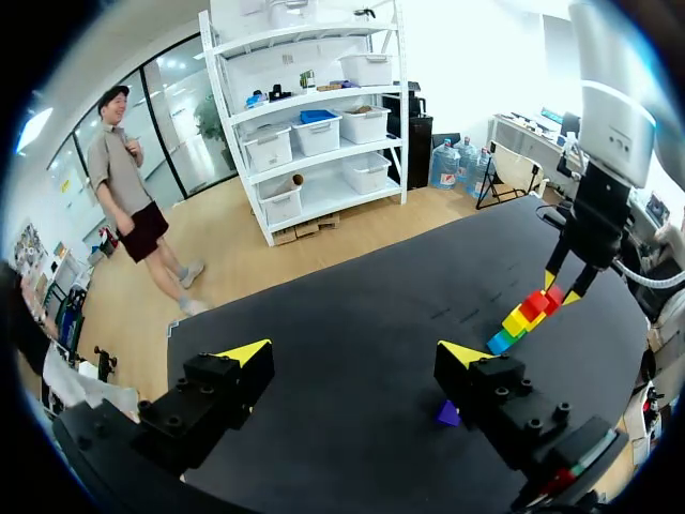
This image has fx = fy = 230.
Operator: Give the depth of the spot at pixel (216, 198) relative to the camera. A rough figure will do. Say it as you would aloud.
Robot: two hundred twenty-seven centimetres
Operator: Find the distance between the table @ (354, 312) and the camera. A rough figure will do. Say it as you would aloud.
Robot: thirty-eight centimetres
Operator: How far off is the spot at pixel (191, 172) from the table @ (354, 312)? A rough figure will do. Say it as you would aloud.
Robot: three hundred fourteen centimetres
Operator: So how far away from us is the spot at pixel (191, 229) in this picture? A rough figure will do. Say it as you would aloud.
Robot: one hundred ninety-one centimetres
